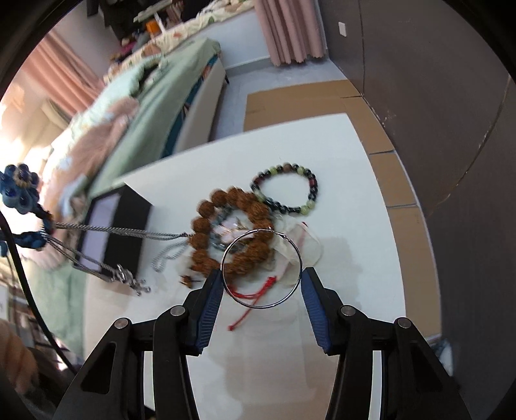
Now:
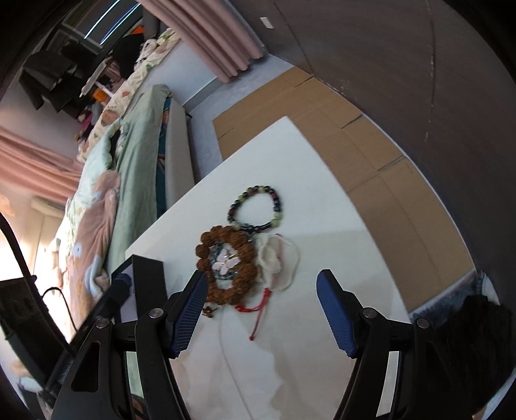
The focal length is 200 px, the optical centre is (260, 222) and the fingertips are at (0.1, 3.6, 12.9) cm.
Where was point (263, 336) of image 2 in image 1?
[245, 329]
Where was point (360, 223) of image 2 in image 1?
[393, 244]
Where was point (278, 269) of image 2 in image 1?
[296, 261]
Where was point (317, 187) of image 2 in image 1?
[360, 193]
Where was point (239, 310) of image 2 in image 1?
[228, 292]
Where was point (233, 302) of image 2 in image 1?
[226, 281]
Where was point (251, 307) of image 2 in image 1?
[243, 293]
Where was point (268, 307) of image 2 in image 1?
[264, 299]
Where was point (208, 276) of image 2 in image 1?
[203, 240]
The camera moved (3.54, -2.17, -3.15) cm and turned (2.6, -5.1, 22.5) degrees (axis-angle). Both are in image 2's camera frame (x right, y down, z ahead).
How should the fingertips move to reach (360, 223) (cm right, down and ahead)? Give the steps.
In image 1: (393, 244)
Lens distortion: too large to triangulate
Estimated depth: about 16.2 cm
Right of the camera: about 8.9 cm
Down from the camera: about 0.1 cm
Offset = (right, down, depth) - fingertips = (8.9, 0.1, 16.2) - (0.1, 3.6, 12.9) = (8.8, -3.5, 3.3) cm
Is that point where the fingertips would close? no
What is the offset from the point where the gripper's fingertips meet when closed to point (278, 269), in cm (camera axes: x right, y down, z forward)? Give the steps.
In image 1: (296, 261)
Lens distortion: small
With the camera's turn undone = (296, 261) rotated by (-2.6, 5.1, -22.5) degrees = (329, 250)
Shift in x = 329 - 278 = 51 px
Pixels from centre = 329 - 260 = 69 px
Depth = (focal length * move right - pixels from centre * move ahead) / shift = (200 * 3.54 - 69 * (-3.15)) / 51 = (708 - (-217.35)) / 51 = 925.35 / 51 = 18.1 cm
Right of the camera: about 1.7 cm
Down from the camera: about 4.4 cm
Offset = (right, down, depth) - fingertips = (1.7, 4.4, 18.1) - (0.1, 3.6, 12.9) = (1.6, 0.8, 5.2) cm
Is that point where the fingertips would close? no
